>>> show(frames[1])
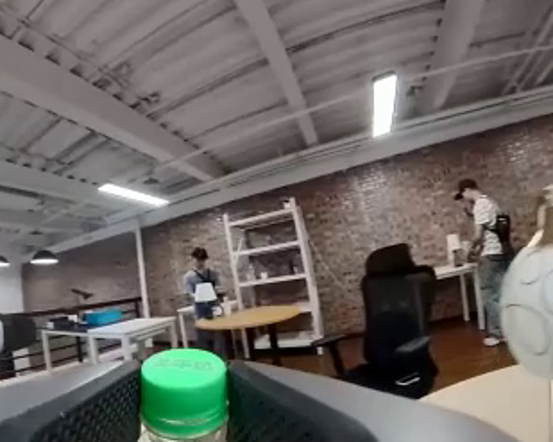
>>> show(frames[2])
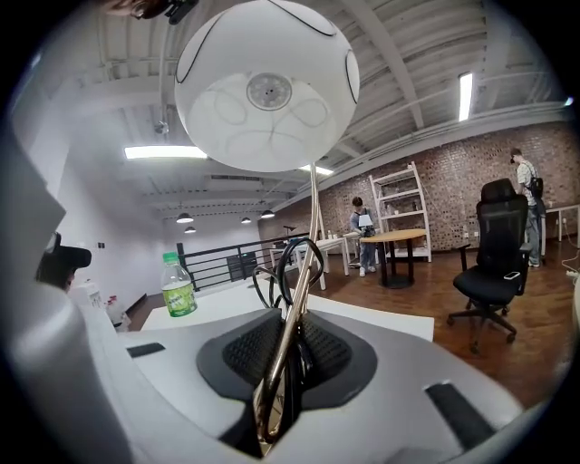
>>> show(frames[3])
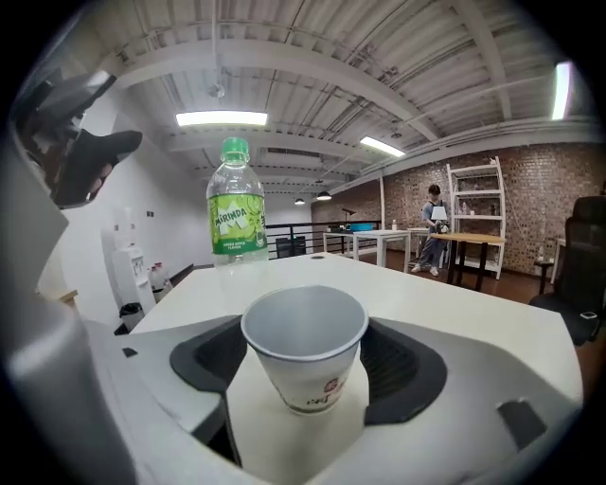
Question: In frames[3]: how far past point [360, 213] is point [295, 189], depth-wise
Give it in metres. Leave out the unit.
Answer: 0.79

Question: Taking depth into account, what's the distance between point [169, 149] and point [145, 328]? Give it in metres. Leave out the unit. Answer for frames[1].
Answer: 2.06

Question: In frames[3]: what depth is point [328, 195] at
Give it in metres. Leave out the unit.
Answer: 4.67

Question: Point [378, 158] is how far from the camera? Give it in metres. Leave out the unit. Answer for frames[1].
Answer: 4.06

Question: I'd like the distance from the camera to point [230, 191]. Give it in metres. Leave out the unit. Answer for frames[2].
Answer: 4.62

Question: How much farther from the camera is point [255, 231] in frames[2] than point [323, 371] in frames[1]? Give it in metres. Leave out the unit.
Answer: 3.41

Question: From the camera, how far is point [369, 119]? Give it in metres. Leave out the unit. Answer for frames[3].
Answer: 2.14

